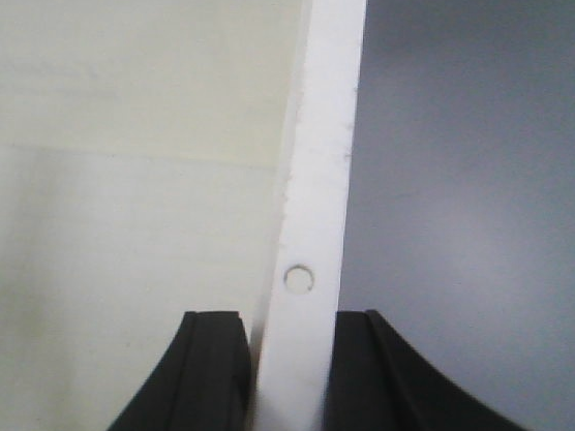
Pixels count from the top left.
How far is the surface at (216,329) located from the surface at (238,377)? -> 14 mm
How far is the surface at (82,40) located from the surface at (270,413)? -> 223 mm
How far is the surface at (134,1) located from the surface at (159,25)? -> 15 mm
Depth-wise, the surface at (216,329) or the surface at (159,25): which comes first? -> the surface at (216,329)
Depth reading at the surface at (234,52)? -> 244 mm
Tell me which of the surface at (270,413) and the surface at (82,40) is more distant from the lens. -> the surface at (82,40)
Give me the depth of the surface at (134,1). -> 226 mm
